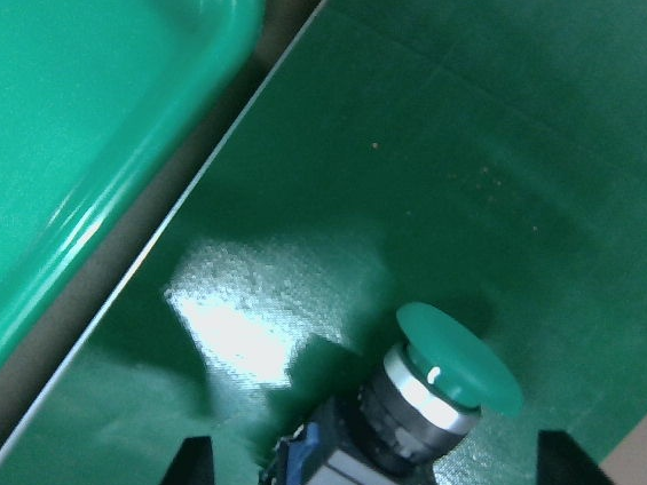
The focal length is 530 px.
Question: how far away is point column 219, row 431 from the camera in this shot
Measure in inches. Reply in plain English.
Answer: Point column 219, row 431 lies at roughly 6.2 in from the camera.

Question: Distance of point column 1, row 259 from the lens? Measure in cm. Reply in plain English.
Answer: The distance between the lens and point column 1, row 259 is 20.4 cm.

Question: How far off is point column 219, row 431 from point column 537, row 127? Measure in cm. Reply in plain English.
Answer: A straight line from point column 537, row 127 to point column 219, row 431 would be 12.6 cm long.

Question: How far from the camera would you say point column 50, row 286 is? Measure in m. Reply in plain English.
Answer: From the lens, point column 50, row 286 is about 0.186 m away.

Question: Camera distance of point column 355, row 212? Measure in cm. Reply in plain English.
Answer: Looking through the camera, point column 355, row 212 is about 14.4 cm away.

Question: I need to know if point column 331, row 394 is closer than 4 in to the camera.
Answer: No

